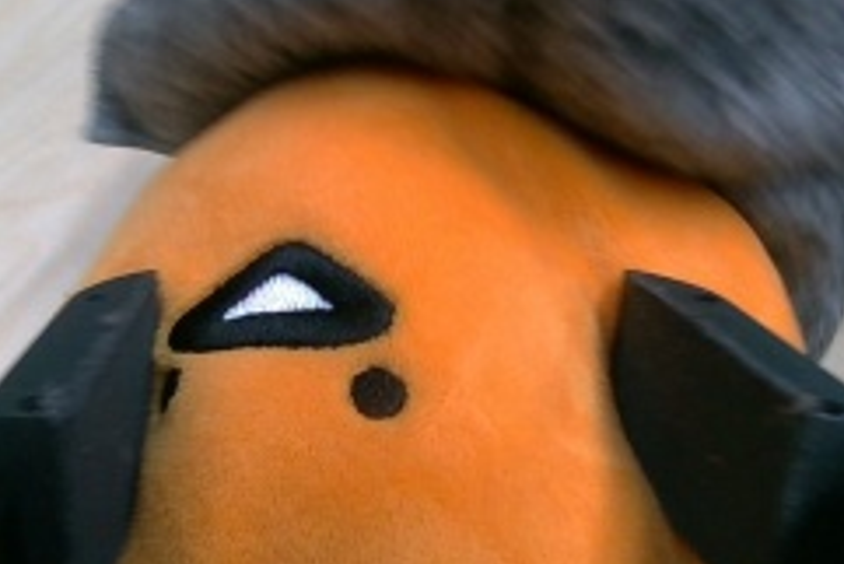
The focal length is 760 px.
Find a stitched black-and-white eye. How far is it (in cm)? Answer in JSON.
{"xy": [292, 303], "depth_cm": 8.7}
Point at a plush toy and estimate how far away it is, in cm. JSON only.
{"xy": [516, 82], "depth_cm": 10.2}
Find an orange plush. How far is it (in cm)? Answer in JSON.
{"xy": [400, 537], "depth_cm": 7.6}
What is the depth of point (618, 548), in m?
0.08
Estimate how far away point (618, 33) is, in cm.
10.2
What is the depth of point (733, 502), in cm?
7.1
